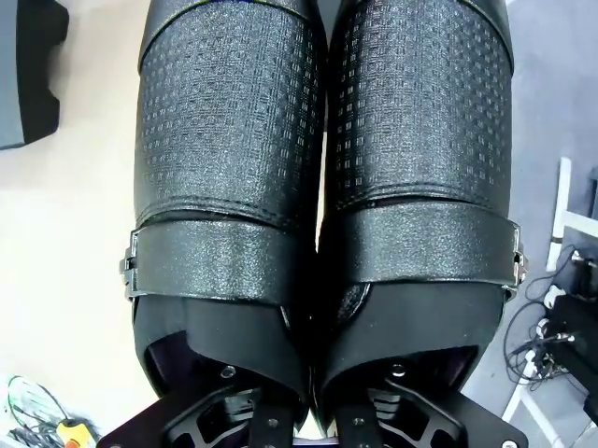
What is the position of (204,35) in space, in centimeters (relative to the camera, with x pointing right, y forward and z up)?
(-3.2, 9.6, 6.5)

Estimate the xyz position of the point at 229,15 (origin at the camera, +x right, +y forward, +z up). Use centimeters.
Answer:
(-2.3, 9.5, 7.1)

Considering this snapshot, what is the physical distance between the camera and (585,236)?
1161 millimetres

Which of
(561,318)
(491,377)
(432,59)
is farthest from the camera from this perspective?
(491,377)

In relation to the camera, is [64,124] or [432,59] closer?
[432,59]

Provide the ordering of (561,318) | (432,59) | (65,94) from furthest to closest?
(561,318), (65,94), (432,59)

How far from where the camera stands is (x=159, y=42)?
0.102 metres

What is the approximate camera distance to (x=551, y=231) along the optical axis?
1178 mm

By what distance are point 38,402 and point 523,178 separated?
179.6cm

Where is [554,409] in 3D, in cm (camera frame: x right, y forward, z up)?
(145.6, 133.7, -102.2)

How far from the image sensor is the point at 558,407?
52.39 inches

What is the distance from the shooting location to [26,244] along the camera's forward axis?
35.8cm

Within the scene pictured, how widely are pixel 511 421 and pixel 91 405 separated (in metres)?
1.939

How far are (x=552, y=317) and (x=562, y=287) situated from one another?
0.610 ft

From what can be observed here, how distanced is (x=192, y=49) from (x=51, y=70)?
374mm

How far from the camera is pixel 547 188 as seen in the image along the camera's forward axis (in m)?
1.142

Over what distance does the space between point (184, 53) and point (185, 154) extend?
0.036m

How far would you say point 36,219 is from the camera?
0.349 meters

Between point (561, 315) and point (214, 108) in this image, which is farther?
point (561, 315)

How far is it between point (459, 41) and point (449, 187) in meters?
0.050

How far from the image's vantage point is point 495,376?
135.6 centimetres

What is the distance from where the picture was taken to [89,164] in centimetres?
33.0

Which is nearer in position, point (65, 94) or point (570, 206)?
point (65, 94)
